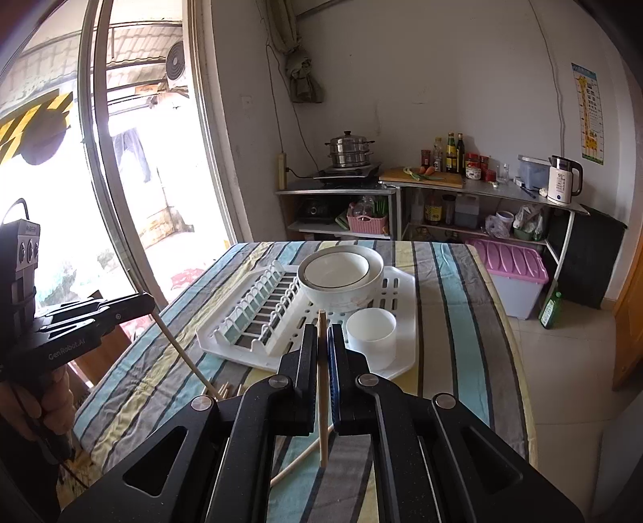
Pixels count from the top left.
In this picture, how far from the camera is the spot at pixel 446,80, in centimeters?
The spot at pixel 446,80 sits about 103.4 centimeters away.
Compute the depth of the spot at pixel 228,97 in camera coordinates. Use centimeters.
About 100.8 centimeters.
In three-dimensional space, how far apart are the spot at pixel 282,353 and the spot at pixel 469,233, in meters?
~1.420 meters
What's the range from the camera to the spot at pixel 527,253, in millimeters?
Roughly 1115 millimeters from the viewpoint.
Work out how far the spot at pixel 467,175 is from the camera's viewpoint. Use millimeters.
1174 millimeters from the camera.
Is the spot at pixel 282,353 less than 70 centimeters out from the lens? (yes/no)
yes
